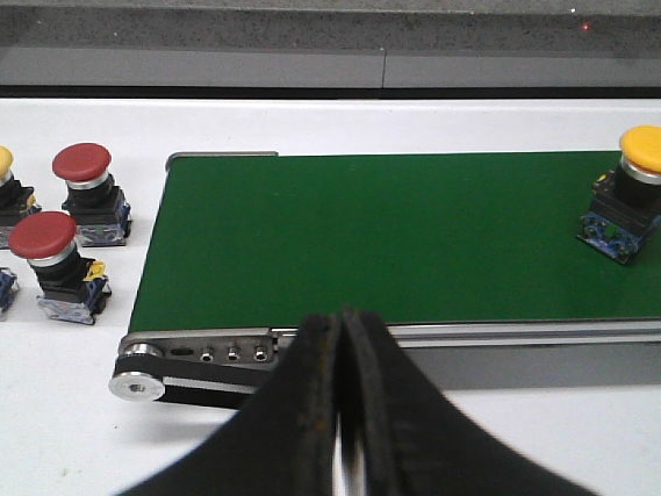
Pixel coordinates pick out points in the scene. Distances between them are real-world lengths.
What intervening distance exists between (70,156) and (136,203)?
0.278ft

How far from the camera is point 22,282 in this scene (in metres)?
0.41

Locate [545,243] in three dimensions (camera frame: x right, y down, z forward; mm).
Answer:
(135, -3, 357)

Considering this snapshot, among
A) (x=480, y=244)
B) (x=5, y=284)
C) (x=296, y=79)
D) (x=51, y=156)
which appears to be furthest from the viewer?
(x=296, y=79)

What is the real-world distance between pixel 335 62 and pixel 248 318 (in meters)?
0.33

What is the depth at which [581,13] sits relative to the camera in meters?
0.52

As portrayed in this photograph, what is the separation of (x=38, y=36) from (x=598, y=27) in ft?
1.72

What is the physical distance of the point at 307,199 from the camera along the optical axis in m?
0.38

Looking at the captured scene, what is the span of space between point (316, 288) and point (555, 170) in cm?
20.2

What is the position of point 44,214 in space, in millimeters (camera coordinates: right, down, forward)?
(-176, -21, 356)

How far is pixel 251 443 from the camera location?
0.233 ft

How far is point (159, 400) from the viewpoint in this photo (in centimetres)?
31.4

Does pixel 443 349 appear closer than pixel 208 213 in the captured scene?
Yes

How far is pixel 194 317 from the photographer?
0.32 meters

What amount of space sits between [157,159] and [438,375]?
0.31 m

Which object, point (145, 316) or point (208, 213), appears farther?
point (208, 213)

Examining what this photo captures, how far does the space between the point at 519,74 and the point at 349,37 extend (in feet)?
0.60

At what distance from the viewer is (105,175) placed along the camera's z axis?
0.40 meters

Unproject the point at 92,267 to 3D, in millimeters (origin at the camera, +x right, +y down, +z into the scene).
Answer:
(-155, 13, 376)

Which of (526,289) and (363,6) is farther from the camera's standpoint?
(363,6)

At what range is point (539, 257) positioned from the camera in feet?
1.15

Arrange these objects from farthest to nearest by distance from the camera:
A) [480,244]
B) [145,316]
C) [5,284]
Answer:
1. [5,284]
2. [480,244]
3. [145,316]

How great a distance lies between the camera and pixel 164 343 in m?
0.31
